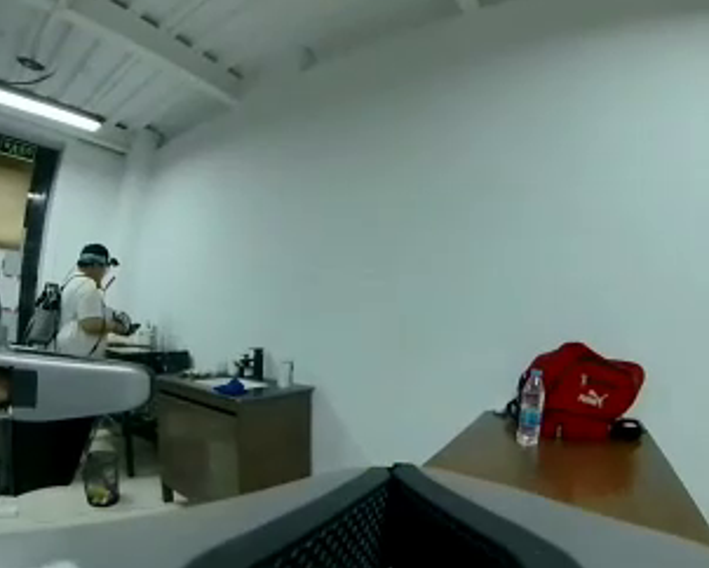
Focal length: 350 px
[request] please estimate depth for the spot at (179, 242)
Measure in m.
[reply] 2.691 m
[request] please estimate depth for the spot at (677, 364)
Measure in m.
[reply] 0.895 m
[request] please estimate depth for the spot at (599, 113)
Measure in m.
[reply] 1.141 m
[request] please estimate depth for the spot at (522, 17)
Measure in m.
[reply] 1.368 m
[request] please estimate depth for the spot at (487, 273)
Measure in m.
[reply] 1.335 m
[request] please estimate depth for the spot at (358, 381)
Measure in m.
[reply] 1.606 m
